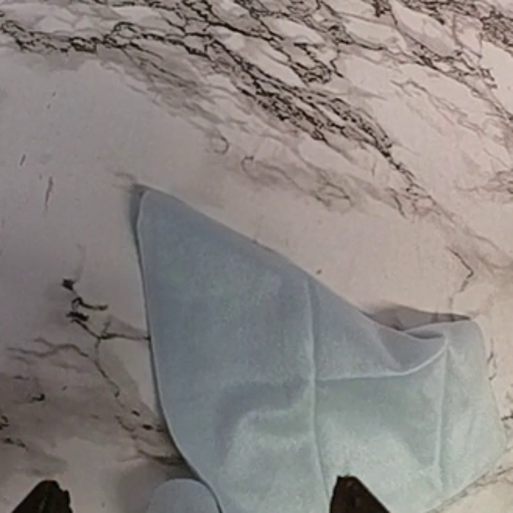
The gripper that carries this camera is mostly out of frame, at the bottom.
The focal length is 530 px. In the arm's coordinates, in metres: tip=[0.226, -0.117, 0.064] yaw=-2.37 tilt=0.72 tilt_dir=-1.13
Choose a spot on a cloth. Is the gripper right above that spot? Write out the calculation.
Cloth: at (289, 393)
Where the gripper would land: (145, 455)
Gap right in the image: about 0.046 m
Gap up in the image: about 0.018 m
Image right, in the arm's axes = (cos(yaw), sin(yaw)) = (cos(-2.37), sin(-2.37)) = (-0.717, -0.697)
Image up, in the arm's axes = (-sin(yaw), cos(yaw)) = (0.697, -0.717)
Move = gap right * image right + gap up * image up = 0.046 * (-0.717, -0.697) + 0.018 * (0.697, -0.717) = (-0.020, -0.045) m
Goal = tip + move = (0.226, -0.117) + (-0.020, -0.045) = (0.206, -0.162) m
Distance to move = sqrt((-0.020)^2 + (-0.045)^2) = 0.049 m
Lined up (within 0.02 m)? 0.049 >= 0.02, so no
